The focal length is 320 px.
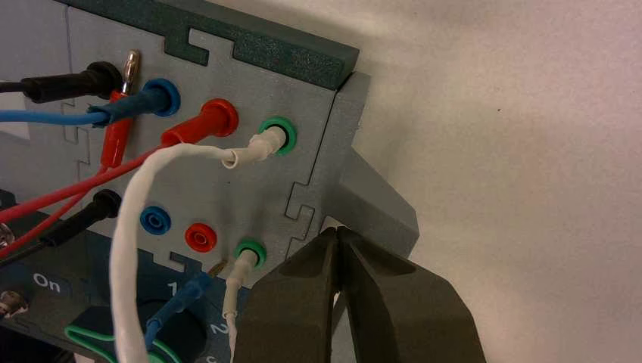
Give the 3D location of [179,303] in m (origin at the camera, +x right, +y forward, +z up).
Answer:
(-0.066, 0.150, -0.058)

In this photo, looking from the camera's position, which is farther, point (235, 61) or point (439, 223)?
point (439, 223)

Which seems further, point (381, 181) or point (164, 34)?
point (381, 181)

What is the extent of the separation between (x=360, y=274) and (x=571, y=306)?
0.118 metres

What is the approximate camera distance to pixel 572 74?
0.363 feet

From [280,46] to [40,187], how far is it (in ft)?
0.450

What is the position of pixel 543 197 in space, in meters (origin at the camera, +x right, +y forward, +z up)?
(0.090, 0.128, -0.007)

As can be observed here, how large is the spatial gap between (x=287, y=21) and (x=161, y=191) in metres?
0.088

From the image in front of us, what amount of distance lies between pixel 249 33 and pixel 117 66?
0.175 ft

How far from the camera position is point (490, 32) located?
11.1 centimetres

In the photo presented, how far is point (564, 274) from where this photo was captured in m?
0.139

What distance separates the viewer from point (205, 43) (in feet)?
0.359

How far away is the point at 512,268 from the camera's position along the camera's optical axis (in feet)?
0.469

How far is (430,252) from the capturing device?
148 mm

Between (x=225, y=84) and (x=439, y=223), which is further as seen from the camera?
(x=439, y=223)

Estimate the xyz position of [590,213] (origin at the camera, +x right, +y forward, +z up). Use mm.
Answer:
(108, 127, -13)

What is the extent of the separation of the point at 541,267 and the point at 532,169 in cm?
4.7

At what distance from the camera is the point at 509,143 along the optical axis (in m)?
0.123

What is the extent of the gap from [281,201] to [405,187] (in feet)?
0.175

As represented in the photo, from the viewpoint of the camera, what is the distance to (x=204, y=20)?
107mm

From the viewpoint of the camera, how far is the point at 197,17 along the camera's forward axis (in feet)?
0.350
